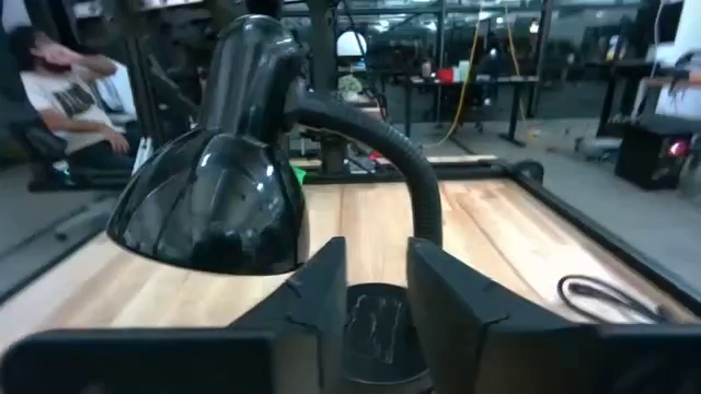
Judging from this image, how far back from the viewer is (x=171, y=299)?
1.306 ft

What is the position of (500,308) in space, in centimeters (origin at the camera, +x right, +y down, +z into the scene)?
(2.7, 2.0, 6.3)

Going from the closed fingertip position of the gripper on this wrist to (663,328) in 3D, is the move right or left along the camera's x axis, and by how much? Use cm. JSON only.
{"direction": "right", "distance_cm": 2.1}

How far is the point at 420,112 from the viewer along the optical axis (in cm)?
456.2

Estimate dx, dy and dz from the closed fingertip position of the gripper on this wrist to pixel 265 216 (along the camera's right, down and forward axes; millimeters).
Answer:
(-60, -5, 104)

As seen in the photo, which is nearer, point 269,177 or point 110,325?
point 269,177

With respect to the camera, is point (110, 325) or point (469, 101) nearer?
point (110, 325)

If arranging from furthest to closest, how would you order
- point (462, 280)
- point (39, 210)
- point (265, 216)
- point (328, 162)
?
point (39, 210), point (328, 162), point (265, 216), point (462, 280)

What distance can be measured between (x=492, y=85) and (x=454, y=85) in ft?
1.654

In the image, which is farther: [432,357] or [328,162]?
[328,162]

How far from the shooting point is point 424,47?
14.132ft

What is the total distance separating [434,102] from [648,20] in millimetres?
2145

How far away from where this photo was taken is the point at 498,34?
13.773 feet

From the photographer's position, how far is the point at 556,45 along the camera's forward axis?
4.173 metres

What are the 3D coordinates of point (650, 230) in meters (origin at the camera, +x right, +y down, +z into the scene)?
(1.904, 0.231, 2.231)

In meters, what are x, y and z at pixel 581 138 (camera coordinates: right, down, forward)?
(2.625, -0.629, 4.001)

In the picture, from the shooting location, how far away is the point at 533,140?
172.35 inches

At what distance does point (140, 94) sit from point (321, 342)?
757 millimetres

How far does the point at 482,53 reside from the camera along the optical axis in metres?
4.256

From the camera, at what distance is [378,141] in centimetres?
24.3

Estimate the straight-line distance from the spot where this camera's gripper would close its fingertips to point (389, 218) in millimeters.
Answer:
480

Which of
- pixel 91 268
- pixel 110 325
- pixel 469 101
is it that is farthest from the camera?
pixel 469 101

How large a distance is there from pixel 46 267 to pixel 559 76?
16.573 feet

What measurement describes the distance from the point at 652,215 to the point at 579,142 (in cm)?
162.7

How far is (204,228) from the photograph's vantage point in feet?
0.678

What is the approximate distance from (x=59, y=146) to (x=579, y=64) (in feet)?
16.532

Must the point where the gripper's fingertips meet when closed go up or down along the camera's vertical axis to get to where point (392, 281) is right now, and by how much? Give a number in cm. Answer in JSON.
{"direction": "down", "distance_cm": 8.5}
